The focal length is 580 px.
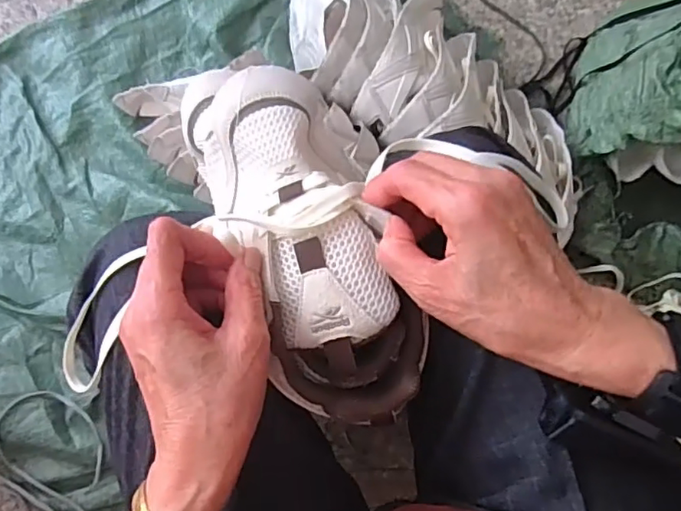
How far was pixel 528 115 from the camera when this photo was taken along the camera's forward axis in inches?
27.22

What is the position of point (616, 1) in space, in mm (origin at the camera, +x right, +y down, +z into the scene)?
(365, -339, 783)

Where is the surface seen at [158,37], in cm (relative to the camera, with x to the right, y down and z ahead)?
(-24.5, -29.3, 75.6)

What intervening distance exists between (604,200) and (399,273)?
0.507 metres

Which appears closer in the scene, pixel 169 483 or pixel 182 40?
pixel 169 483

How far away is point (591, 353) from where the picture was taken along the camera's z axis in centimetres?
27.3

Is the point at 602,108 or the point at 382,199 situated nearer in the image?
the point at 382,199

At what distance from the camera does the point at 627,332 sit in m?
0.275

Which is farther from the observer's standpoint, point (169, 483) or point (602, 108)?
point (602, 108)

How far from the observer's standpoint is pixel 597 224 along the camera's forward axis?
2.276 feet

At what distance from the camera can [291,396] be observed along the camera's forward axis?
1.108ft

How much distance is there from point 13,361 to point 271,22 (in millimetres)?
533

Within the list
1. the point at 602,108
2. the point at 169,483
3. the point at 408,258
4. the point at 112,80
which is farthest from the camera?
the point at 112,80

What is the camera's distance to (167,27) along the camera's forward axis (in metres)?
0.755

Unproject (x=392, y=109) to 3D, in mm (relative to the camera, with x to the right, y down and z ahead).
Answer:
(59, -170, 669)

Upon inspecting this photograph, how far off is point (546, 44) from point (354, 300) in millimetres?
623

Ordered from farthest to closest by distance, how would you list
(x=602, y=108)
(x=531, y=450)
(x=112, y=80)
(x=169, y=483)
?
(x=112, y=80)
(x=602, y=108)
(x=531, y=450)
(x=169, y=483)

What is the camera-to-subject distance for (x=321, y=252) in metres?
0.319

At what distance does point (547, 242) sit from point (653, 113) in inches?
16.42

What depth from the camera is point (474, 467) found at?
1.159 feet

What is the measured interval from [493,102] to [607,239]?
0.670ft

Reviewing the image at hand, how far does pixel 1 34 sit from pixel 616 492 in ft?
2.796

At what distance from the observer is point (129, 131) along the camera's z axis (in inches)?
29.03
